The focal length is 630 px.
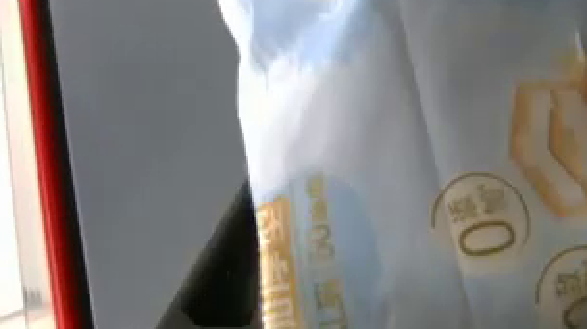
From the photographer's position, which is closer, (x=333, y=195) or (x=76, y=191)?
(x=333, y=195)

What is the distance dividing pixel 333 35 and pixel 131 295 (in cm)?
15.1

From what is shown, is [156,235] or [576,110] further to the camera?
[156,235]

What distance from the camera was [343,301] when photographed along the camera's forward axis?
75mm

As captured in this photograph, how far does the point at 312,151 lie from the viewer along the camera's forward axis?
79mm

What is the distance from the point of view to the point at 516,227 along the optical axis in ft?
0.234

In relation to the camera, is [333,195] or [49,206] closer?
[333,195]

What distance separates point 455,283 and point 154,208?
0.158m

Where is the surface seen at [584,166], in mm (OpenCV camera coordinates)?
(35, 0, 72)

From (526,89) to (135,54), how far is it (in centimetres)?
18.9

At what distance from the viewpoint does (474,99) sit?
0.075 metres

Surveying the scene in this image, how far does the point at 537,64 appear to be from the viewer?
0.247 feet

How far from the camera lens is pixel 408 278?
73mm

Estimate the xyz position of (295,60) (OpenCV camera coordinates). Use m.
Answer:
(0.001, -0.014, 0.084)

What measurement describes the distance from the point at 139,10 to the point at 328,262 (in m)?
0.194

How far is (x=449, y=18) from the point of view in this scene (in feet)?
0.252

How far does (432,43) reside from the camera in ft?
0.251

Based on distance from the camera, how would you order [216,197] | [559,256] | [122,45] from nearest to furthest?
[559,256] → [216,197] → [122,45]

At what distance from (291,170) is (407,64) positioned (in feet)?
0.063

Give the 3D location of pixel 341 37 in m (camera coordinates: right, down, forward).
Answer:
(0.006, -0.016, 0.080)

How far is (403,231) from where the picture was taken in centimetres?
7.4

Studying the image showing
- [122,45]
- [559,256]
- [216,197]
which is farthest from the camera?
[122,45]
